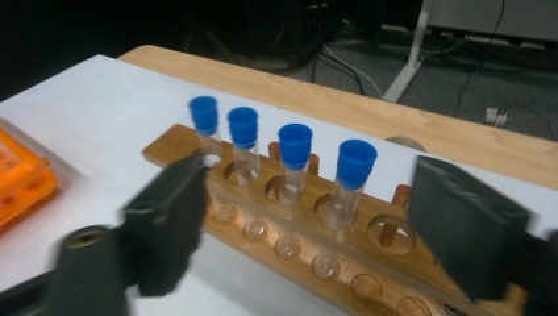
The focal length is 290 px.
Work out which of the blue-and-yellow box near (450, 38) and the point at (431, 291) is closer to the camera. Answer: blue-and-yellow box not visible
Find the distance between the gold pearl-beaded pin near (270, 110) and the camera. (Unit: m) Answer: no gold pearl-beaded pin in this image
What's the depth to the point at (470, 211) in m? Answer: 0.067
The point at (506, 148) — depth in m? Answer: 0.309
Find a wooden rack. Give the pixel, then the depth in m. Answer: (342, 277), 0.195 meters
